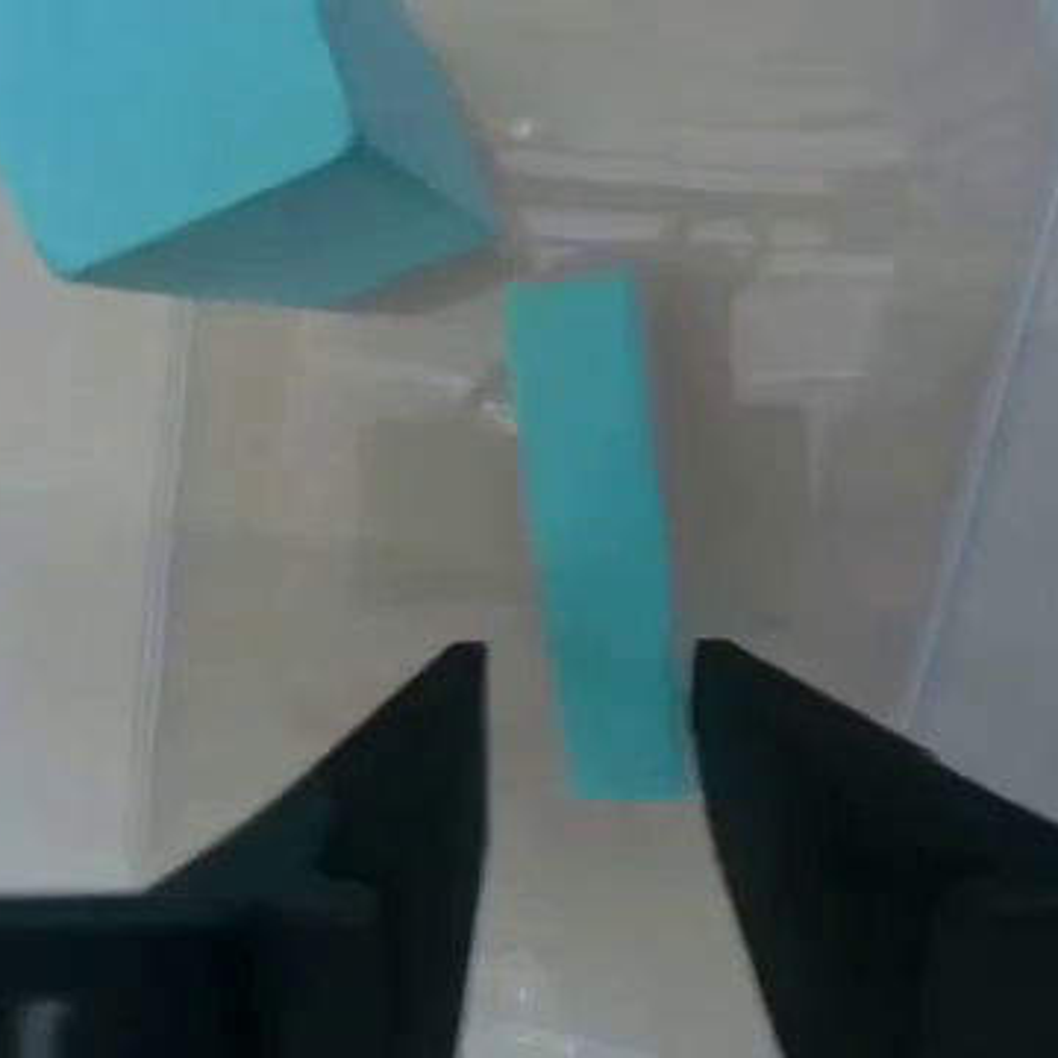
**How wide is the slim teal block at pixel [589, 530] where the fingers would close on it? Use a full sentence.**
The real-world width of the slim teal block at pixel [589, 530] is close to 0.6 inches.

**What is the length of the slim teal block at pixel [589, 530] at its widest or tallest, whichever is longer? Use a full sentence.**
The real-world length of the slim teal block at pixel [589, 530] comes to approximately 2.5 inches.

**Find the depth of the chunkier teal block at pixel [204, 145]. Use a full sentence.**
Relative to the camera, the chunkier teal block at pixel [204, 145] sits at a depth of 2.8 inches.

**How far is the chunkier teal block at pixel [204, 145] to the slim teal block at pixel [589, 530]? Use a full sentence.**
Between the chunkier teal block at pixel [204, 145] and the slim teal block at pixel [589, 530], the distance is 2.4 inches.

